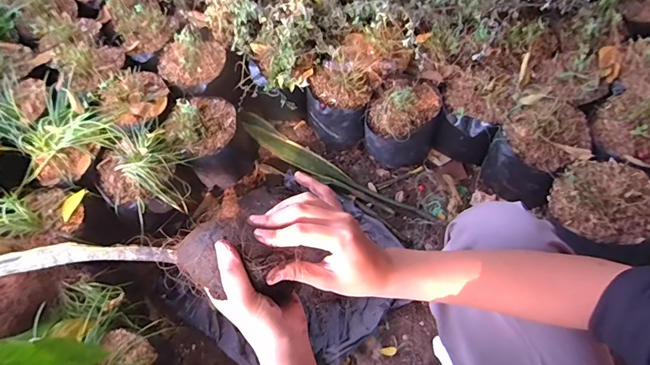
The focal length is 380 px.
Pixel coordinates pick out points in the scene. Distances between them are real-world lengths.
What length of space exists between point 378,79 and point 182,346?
2.191 ft

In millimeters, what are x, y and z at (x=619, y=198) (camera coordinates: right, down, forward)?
(443, 25, 577)

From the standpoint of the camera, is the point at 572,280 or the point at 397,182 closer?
the point at 572,280

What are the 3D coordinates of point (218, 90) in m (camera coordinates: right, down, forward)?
(-0.227, -0.195, 0.815)

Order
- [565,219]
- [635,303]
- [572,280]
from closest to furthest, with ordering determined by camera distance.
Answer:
[635,303], [572,280], [565,219]

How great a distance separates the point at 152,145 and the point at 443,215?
60.1cm

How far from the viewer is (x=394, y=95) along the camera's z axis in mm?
741

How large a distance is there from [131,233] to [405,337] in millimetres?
557

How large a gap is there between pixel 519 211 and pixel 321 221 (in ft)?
0.73

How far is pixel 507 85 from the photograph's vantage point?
0.73 meters

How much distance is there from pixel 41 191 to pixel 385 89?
696 mm

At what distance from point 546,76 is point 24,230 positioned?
0.99 metres

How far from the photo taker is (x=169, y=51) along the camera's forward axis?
83.4 centimetres

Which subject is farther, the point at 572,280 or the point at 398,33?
the point at 398,33

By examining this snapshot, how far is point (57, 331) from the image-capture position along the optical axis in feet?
1.91

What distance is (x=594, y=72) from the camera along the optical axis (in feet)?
2.29

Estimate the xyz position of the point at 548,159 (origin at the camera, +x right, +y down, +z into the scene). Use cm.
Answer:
(38.2, -3.9, 65.5)

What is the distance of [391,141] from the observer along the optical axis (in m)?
0.76

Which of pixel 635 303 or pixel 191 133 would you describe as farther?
pixel 191 133

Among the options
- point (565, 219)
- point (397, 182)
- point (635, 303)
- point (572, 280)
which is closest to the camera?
point (635, 303)

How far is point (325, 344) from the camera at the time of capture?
0.73 metres

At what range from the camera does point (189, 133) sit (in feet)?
2.40

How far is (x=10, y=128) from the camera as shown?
2.418 ft
